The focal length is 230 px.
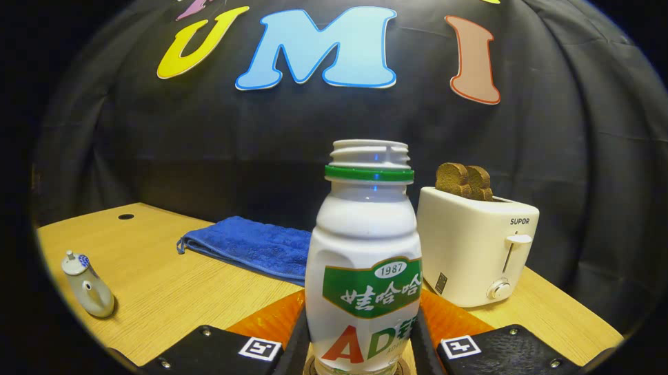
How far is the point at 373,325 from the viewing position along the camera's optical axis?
0.259 feet

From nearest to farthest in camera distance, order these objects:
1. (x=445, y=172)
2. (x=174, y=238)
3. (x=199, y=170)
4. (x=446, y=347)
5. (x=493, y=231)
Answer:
(x=446, y=347) < (x=493, y=231) < (x=445, y=172) < (x=174, y=238) < (x=199, y=170)

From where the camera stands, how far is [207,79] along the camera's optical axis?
42.1 cm

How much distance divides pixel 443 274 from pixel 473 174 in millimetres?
166

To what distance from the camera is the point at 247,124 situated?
42.8cm

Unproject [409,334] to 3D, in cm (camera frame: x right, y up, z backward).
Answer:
(3.9, -9.4, -9.1)

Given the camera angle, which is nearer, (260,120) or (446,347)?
(446,347)

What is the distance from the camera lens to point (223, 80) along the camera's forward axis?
41.6 cm

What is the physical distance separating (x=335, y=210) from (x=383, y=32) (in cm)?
50.0

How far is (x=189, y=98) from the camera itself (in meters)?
0.435

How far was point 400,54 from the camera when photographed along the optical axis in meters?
0.371

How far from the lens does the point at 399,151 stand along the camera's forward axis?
8.5 cm

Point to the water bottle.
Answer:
[363,270]

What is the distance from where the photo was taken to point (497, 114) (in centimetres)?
37.1

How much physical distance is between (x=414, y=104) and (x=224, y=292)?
1.585 ft

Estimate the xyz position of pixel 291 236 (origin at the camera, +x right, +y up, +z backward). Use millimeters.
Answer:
(-85, -107, -413)

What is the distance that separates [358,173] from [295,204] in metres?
0.381

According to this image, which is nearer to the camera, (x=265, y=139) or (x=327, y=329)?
(x=327, y=329)
